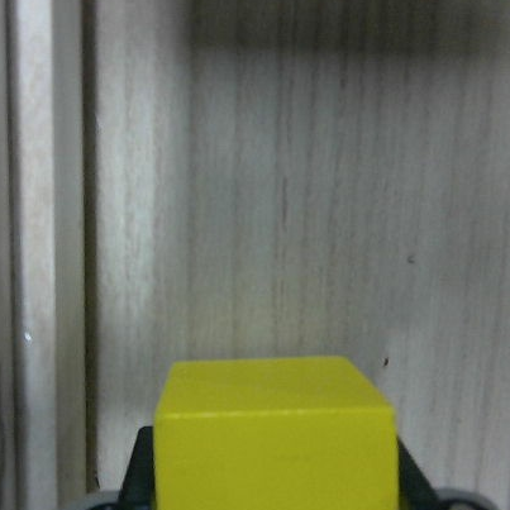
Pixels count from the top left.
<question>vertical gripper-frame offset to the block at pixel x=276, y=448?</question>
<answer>Around 0.020 m up, I think.</answer>
